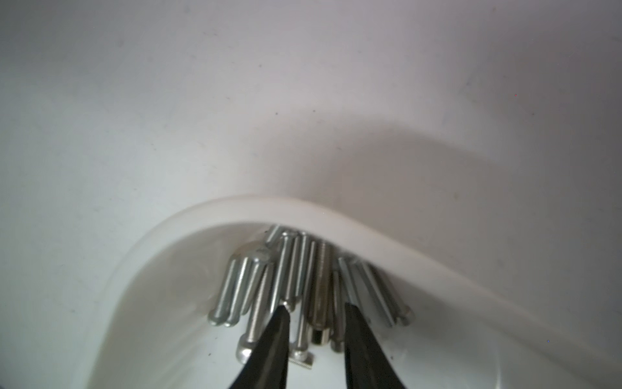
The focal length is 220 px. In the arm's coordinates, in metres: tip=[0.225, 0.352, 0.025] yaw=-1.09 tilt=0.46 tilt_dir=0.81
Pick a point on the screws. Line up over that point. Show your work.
Screws: pixel (292, 269)
Going straight down, the gripper lands at: (314, 308)
Error right in the image ≈ -0.010 m
Error up in the image ≈ 0.017 m
Image right, in the arm's axes = (cos(yaw), sin(yaw)) = (cos(-1.09), sin(-1.09)) = (0.462, -0.887)
Image up, in the arm's axes = (-sin(yaw), cos(yaw)) = (0.887, 0.462)
Move = error right * image right + error up * image up = -0.010 * (0.462, -0.887) + 0.017 * (0.887, 0.462) = (0.010, 0.017) m
Target = tip + move = (0.225, 0.352) + (0.010, 0.017) = (0.235, 0.369) m
Distance to move = sqrt(0.010^2 + 0.017^2) = 0.01972 m
Lined up before the move (within 0.02 m)? 0.01972 < 0.02, so yes
